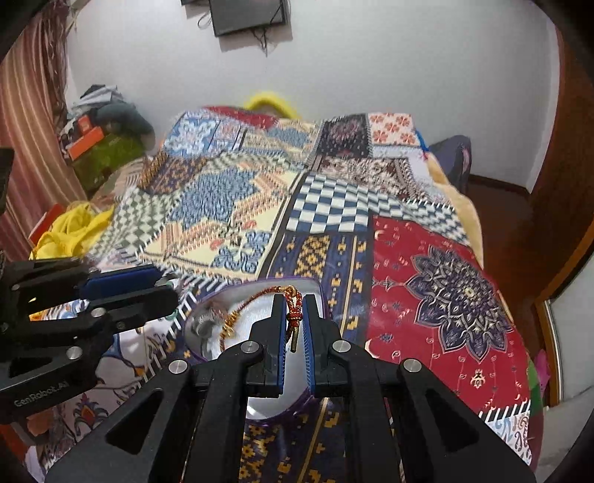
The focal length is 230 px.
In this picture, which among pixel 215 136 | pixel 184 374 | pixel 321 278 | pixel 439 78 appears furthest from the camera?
pixel 439 78

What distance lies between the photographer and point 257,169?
324mm

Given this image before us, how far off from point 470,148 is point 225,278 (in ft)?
4.482

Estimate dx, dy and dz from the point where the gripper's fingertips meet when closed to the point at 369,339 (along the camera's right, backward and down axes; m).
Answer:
(0.054, -0.014, 0.029)

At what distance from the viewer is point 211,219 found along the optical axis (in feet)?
0.859

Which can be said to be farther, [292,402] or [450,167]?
[450,167]

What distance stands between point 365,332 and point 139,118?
1829 millimetres

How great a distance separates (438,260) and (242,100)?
1396 millimetres

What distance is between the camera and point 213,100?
1.180m

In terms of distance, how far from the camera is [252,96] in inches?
45.14

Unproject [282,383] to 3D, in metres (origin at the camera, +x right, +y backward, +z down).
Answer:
(-0.002, -0.067, 0.046)

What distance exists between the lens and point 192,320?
0.149 metres

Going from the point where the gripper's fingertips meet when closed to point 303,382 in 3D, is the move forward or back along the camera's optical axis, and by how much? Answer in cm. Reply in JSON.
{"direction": "back", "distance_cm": 2.2}

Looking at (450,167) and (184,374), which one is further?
(450,167)

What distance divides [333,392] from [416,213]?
0.957 ft

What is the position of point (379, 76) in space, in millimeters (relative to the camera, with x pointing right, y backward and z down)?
(487, -928, -921)

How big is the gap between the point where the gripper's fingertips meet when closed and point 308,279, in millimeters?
33

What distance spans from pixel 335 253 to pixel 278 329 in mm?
122

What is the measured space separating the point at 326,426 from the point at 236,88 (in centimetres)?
149.4

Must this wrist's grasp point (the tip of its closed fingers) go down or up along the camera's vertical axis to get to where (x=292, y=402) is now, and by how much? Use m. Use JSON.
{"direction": "down", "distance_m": 0.044}

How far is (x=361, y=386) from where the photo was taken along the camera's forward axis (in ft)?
0.193

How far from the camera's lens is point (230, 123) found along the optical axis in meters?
0.530

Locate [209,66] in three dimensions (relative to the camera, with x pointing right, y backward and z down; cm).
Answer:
(-48.2, -100.1, -107.7)

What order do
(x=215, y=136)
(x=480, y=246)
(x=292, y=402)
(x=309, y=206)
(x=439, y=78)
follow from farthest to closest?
(x=439, y=78)
(x=215, y=136)
(x=480, y=246)
(x=309, y=206)
(x=292, y=402)

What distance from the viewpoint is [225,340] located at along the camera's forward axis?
0.467 ft

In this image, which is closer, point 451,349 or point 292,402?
point 292,402

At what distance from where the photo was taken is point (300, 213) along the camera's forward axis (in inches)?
9.84
